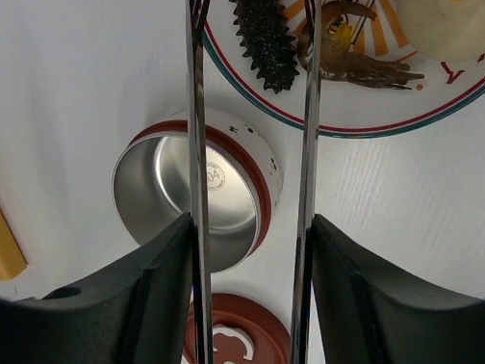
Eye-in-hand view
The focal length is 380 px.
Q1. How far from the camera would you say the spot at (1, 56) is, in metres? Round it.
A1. Roughly 0.32 m.

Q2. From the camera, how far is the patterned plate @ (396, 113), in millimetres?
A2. Roughly 221 mm.

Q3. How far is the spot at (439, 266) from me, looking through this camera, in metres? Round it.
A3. Roughly 0.27 m.

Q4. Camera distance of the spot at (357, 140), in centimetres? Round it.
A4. Roughly 25 cm.

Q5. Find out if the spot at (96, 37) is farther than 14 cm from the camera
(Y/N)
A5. Y.

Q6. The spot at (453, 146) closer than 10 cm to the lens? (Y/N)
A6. N.

